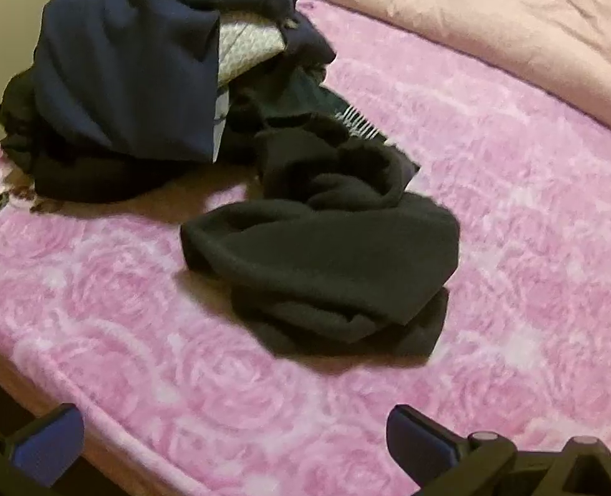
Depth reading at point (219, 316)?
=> 47.8 cm
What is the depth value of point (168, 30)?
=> 49.6 cm
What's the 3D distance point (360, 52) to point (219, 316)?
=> 75.2 cm
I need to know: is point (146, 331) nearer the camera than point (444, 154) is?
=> yes
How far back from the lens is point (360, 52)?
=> 97.7 cm
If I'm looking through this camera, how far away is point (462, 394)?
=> 45.3 cm
